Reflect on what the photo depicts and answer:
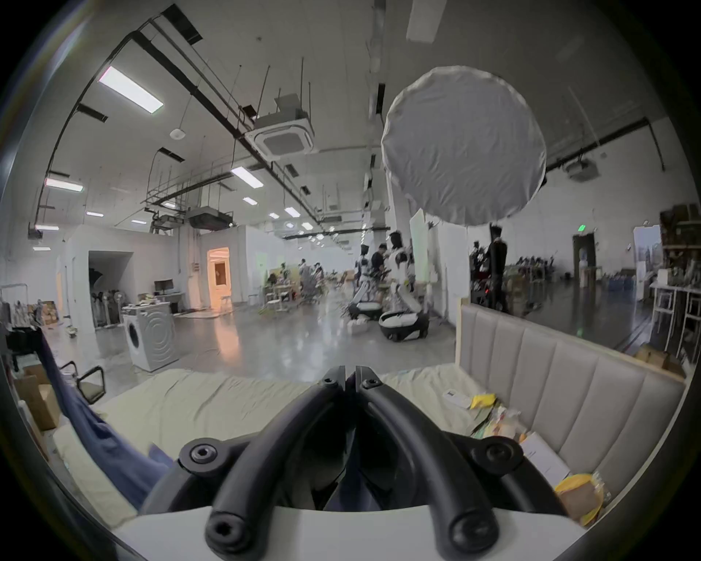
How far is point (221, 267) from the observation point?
22.171 ft

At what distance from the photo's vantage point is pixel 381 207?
7226 millimetres

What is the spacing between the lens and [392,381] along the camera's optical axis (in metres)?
0.977

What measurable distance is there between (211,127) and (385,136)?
5745 mm

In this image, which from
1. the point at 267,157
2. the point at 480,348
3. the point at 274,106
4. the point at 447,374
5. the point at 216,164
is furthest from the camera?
the point at 216,164

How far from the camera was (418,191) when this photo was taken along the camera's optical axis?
1.041 metres

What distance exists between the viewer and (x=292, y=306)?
6.277 m

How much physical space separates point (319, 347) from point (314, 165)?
6492mm

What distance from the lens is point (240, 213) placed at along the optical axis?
6.992 m

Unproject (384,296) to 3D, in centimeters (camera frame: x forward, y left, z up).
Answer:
(439.4, -72.7, -32.6)

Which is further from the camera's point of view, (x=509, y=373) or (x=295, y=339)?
(x=295, y=339)

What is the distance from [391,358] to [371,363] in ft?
0.823

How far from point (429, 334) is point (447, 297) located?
0.822m

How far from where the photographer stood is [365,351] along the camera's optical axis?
2.624m

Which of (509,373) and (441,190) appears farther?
(441,190)

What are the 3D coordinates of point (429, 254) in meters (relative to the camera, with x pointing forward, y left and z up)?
(3.736, -1.489, 0.508)

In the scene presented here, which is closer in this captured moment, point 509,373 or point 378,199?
point 509,373

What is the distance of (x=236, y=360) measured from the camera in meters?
2.456

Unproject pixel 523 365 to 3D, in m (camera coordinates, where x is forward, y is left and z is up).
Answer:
(0.506, -0.589, -0.290)

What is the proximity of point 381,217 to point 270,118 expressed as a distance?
17.852ft

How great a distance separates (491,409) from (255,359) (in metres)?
2.744

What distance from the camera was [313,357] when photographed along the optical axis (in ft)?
8.469

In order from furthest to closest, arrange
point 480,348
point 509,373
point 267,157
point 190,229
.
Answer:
point 190,229 > point 267,157 > point 480,348 > point 509,373
